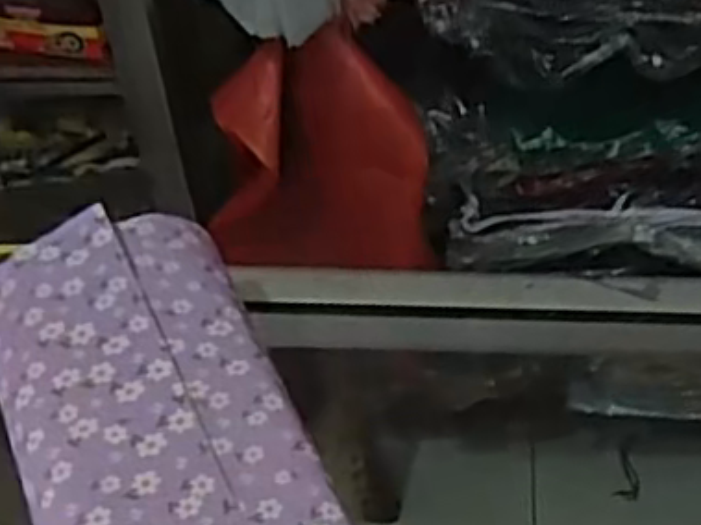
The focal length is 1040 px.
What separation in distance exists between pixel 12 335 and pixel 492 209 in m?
0.887

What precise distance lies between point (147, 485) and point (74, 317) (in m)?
0.095

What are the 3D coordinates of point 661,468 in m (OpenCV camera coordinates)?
(0.519, 0.344, 1.672)

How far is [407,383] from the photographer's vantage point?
148.1cm

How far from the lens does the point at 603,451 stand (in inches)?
66.13

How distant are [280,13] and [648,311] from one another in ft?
2.015

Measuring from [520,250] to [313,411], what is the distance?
15.32 inches

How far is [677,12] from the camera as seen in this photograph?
1050 mm

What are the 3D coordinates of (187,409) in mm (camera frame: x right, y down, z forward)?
(-56, 52, 375)

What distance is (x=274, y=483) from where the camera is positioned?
348mm

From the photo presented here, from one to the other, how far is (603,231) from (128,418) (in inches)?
37.38

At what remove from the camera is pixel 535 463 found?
5.471ft

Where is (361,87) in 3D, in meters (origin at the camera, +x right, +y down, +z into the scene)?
(0.017, -0.185, 1.143)

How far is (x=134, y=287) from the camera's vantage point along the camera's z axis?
0.426 meters

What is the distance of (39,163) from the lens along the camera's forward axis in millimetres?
1426

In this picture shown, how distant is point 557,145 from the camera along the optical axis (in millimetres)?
1196

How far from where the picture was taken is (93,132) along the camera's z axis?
1.429m
